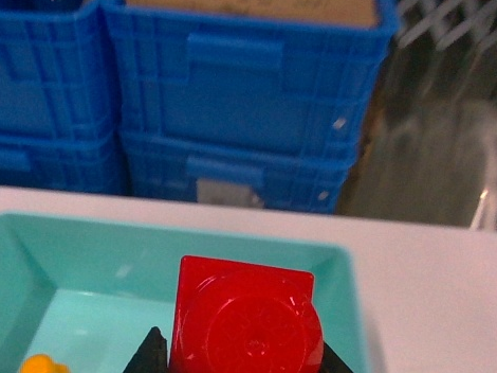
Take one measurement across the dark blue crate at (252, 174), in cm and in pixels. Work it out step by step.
Physical size: about 29.5 cm
Edge pixels: (129, 165), (343, 181)
Apparent size = sqrt((343 - 129)^2 + (181 - 165)^2) = 215 px
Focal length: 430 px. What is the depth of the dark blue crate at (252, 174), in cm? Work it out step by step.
Distance from the camera = focal length * physical size / apparent size = 430 * 29.5 / 215 = 59.0 cm
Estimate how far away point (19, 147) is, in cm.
57.8
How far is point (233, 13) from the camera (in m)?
0.501
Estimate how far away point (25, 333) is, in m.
0.403
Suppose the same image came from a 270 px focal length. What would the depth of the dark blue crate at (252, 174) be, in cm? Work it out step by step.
Distance from the camera = focal length * physical size / apparent size = 270 * 29.5 / 215 = 37.0 cm
